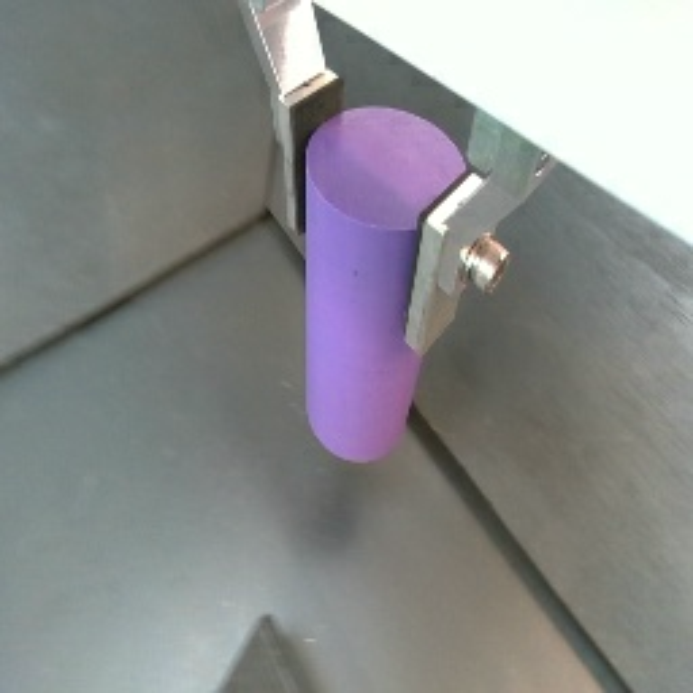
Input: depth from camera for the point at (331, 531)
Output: about 233 mm
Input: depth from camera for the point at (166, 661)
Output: about 202 mm
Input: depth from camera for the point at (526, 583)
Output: about 222 mm
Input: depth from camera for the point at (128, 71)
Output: about 289 mm
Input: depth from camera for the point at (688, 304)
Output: about 190 mm
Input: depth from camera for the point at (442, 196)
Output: about 129 mm
